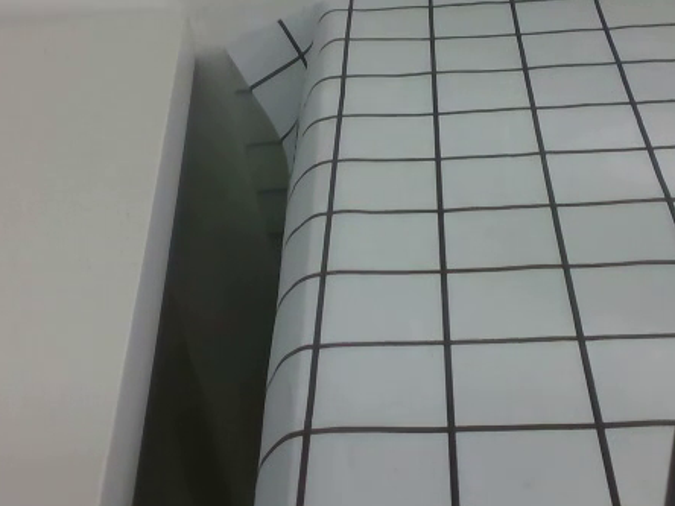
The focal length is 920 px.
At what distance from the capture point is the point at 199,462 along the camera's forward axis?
1.974 feet

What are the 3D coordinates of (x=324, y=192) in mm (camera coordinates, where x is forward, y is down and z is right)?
(420, -28, -6)

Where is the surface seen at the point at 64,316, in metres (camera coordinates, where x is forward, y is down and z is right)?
(0.380, 0.026, -0.111)

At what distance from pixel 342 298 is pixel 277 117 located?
0.775ft

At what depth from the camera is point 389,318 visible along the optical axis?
0.351 meters

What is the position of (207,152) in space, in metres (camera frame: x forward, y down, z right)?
(0.612, -0.067, -0.086)

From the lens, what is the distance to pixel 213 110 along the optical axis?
596 mm

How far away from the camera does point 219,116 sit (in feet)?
1.963

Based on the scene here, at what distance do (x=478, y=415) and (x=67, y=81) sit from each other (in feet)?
1.083

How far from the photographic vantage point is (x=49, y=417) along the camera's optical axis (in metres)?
0.340

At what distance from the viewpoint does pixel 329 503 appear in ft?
0.956

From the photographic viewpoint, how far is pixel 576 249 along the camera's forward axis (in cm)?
36.8

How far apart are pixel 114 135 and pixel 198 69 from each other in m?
0.122

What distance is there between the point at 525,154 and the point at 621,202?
0.055 meters

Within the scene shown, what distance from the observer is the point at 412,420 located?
312 mm

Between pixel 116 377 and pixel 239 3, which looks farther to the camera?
pixel 239 3

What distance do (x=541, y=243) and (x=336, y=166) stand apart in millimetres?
110

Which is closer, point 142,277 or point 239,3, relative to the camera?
point 142,277

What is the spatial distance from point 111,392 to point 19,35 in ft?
1.020

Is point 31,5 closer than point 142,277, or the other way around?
point 142,277

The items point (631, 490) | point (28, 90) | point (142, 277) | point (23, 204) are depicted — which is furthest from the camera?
point (28, 90)

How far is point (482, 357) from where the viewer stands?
330 millimetres

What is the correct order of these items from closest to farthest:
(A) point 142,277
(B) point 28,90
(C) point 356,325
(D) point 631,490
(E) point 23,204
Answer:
(D) point 631,490 < (C) point 356,325 < (A) point 142,277 < (E) point 23,204 < (B) point 28,90
